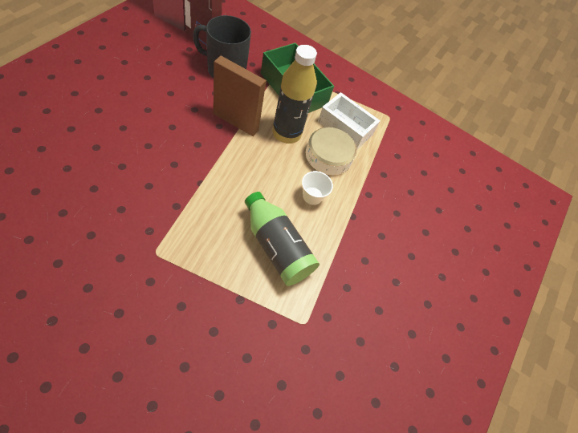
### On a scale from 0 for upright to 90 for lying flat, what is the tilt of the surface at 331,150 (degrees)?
90 degrees

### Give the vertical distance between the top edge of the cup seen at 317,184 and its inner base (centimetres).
3.4 cm

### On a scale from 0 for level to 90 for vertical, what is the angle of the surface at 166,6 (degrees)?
90 degrees

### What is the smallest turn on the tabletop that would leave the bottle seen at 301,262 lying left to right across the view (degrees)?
58 degrees

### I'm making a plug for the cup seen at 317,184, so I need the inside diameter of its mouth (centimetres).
4.7 cm

